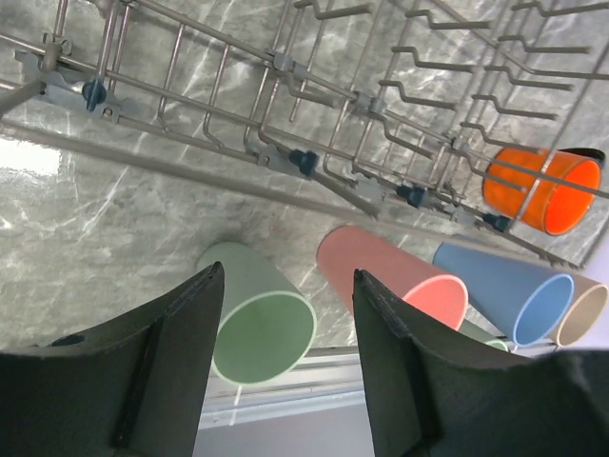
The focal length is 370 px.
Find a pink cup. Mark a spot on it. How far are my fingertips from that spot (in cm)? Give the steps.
Where the fingertips would meet: pixel (288, 275), depth ≈ 14.9 cm
Pink cup: pixel (436, 292), depth ≈ 32.3 cm
Forward = object depth - fingertip depth = 32.3 - 14.9 = 17.4 cm
Right of the fingertips ≈ 12.2 cm
Down from the fingertips ≈ 3.6 cm
Distance = √(forward² + right² + down²) = √(17.4² + 12.2² + 3.6²) = 21.6 cm
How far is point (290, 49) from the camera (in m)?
0.28
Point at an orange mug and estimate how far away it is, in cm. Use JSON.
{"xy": [542, 211], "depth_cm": 38.3}
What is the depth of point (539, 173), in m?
0.33
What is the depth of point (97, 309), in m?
0.30
